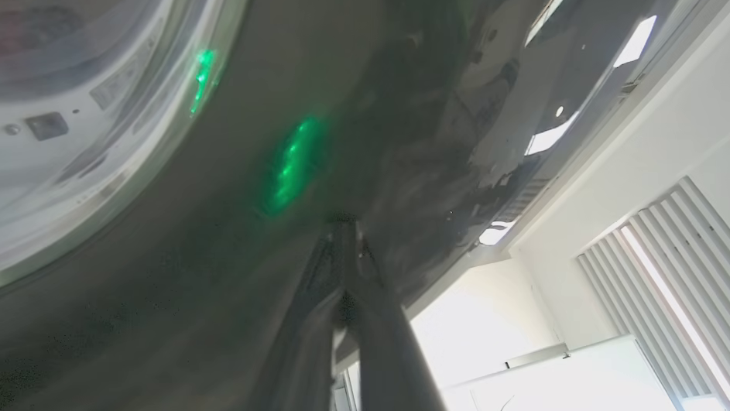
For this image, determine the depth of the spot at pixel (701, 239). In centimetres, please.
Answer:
Close to 175.1 centimetres.
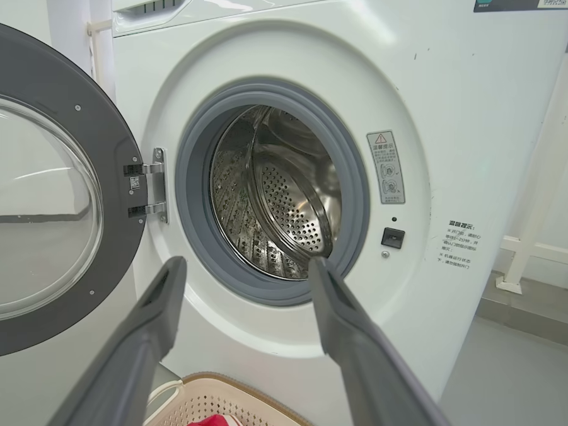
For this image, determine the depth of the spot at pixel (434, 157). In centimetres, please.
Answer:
Close to 32.4 centimetres.
